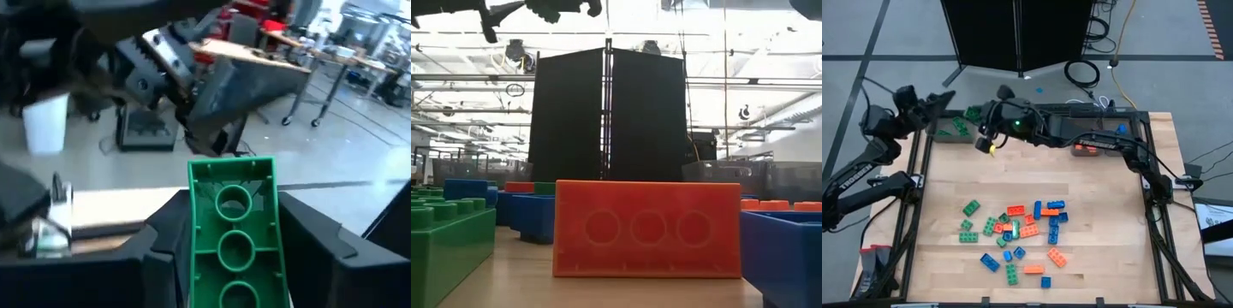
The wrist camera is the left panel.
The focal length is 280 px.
Input: What's the distance from my viewpoint to the green block at pixel 233,230?
Output: about 87 mm
Input: What's the distance from my viewpoint to pixel 244,233?
Output: about 92 mm
Input: What's the distance from my viewpoint to pixel 260,261?
Output: about 89 mm
Input: What's the distance from my viewpoint to pixel 38,163?
Output: about 1798 mm
